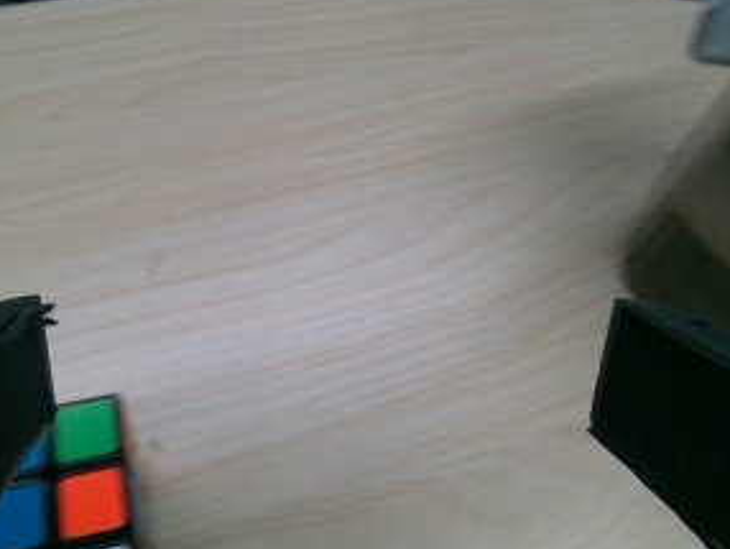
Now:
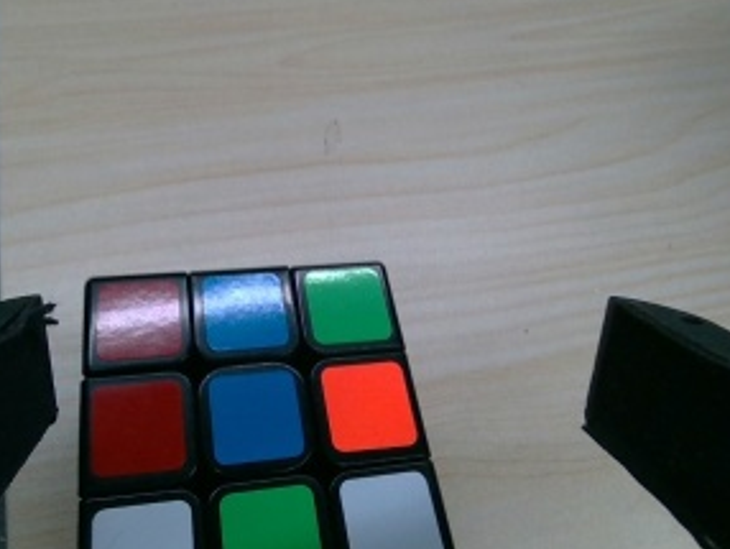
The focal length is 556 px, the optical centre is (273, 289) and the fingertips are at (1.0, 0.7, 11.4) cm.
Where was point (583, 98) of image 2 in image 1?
[367, 201]
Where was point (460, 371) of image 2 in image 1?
[249, 448]
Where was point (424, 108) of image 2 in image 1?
[234, 227]
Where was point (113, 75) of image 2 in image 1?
out of view
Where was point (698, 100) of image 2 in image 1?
[462, 191]
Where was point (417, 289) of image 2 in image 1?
[217, 384]
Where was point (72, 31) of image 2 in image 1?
out of view
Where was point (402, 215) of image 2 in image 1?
[209, 323]
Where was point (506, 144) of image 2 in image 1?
[300, 250]
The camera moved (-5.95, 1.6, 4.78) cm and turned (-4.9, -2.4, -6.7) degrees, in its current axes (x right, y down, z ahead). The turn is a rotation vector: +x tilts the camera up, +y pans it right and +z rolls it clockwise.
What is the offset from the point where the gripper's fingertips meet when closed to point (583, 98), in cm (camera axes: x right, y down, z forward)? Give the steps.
Match in image 1: (367, 201)
Lens distortion: small
Corrected for the turn = (367, 201) rotated by (4.9, 2.4, 6.7) degrees = (406, 164)
Parallax in x = 406 - 583 = -177 px
Pixels from centre = 406 - 273 = 133 px
Depth = (focal length · move right - pixels from centre · move ahead) / parallax = (556 · (-5.95) - 133 · 4.78) / (-177) = (-3308.2 - 635.74) / (-177) = -3943.94 / (-177) = 22.3 cm
Right of the camera ≈ 12.6 cm
Down from the camera ≈ -7.7 cm
Offset = (right, down, depth) - fingertips = (12.6, -7.7, 22.3) - (1.0, 0.7, 11.4) = (11.6, -8.4, 10.9) cm
Between the fingers? no
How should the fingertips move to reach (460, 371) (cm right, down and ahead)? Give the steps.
Match in image 1: (249, 448)
Lens distortion: small
Corrected for the turn = (249, 448) rotated by (4.9, 2.4, 6.7) degrees = (257, 395)
Parallax in x = 257 - 460 = -203 px
Pixels from centre = 257 - 273 = -16 px
Depth = (focal length · move right - pixels from centre · move ahead) / parallax = (556 · (-5.95) - (-16) · 4.78) / (-203) = (-3308.2 - (-76.48)) / (-203) = -3231.72 / (-203) = 15.9 cm
Right of the camera = (x - centre x) · depth / focal length = (460 - 273) · 15.9 / 556 = 5.3 cm
Down from the camera = (y - centre y) · depth / focal length = (371 - 289) · 15.9 / 556 = 2.3 cm
Offset = (right, down, depth) - fingertips = (5.3, 2.3, 15.9) - (1.0, 0.7, 11.4) = (4.3, 1.6, 4.5) cm
Between the fingers? no
